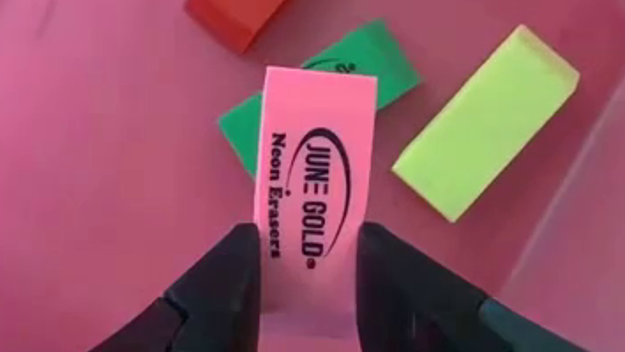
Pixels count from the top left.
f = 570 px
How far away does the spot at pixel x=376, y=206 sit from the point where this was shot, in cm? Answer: Around 15.1 centimetres
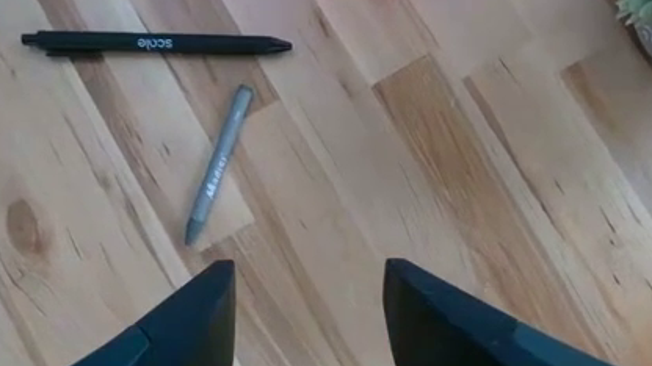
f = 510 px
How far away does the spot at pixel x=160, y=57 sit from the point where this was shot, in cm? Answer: Around 27.0 centimetres
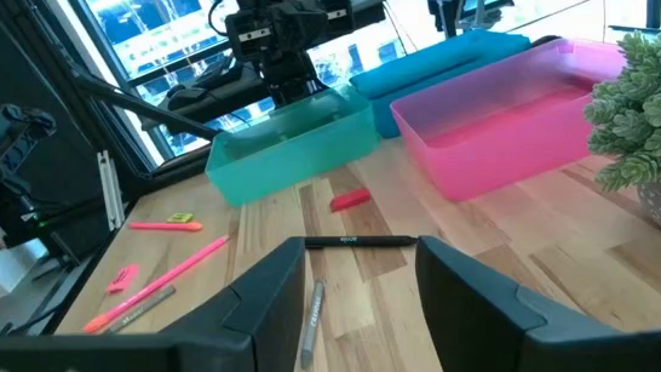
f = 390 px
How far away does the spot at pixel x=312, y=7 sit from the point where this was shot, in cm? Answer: Around 54.7 centimetres
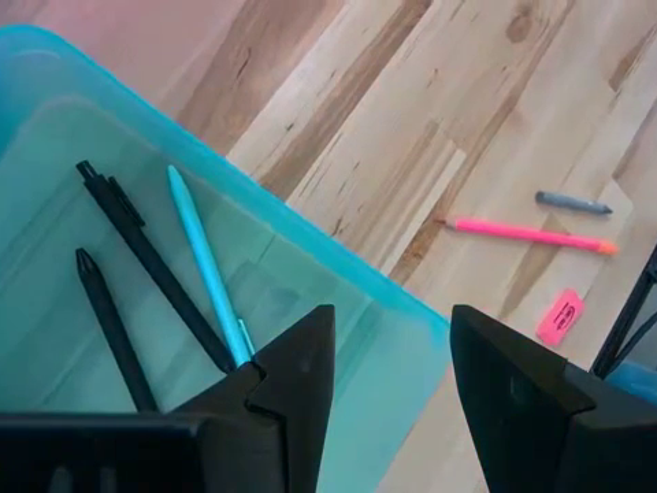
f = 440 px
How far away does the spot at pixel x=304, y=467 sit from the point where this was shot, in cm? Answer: Around 7.1 centimetres
